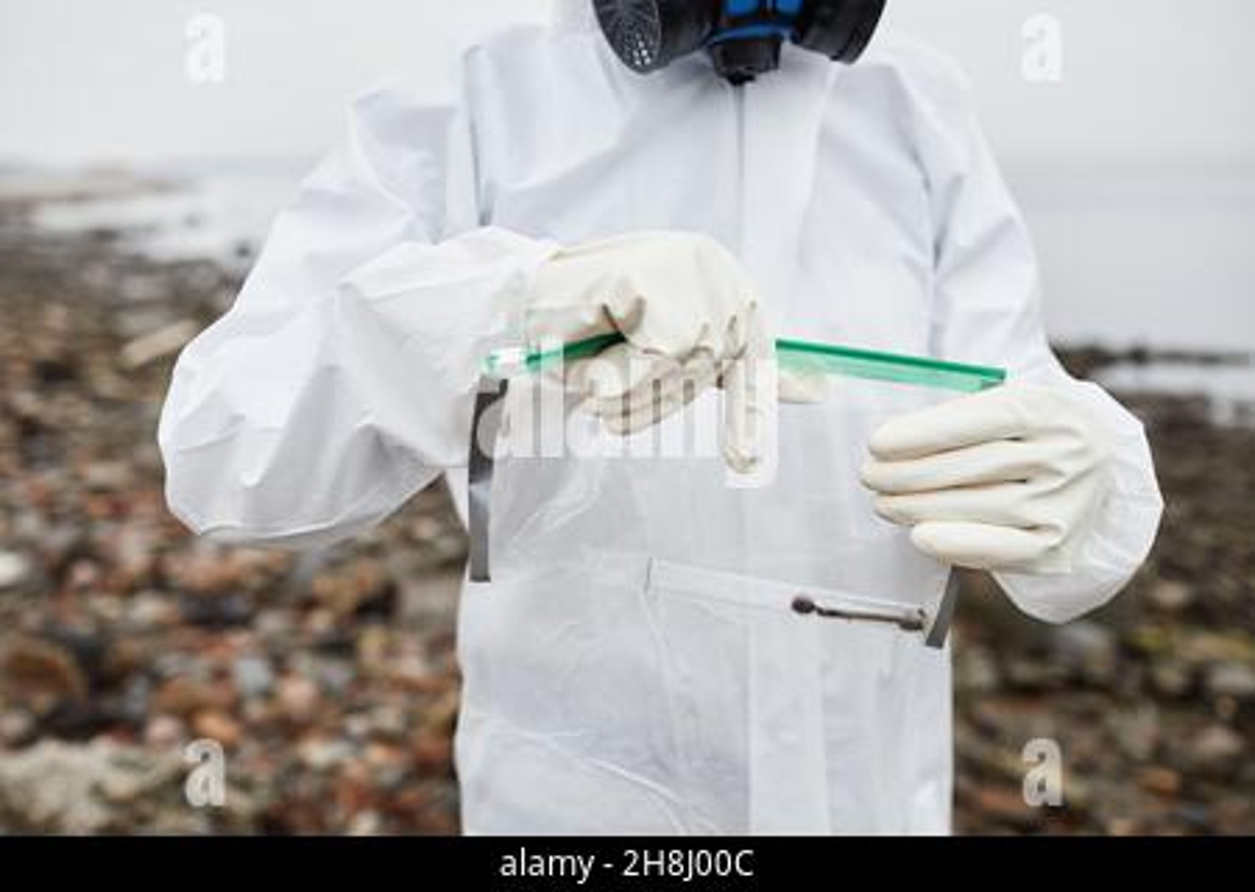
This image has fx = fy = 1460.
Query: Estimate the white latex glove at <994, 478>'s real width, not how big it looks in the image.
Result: 11.6 centimeters
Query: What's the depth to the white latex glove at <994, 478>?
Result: 93.9 centimeters
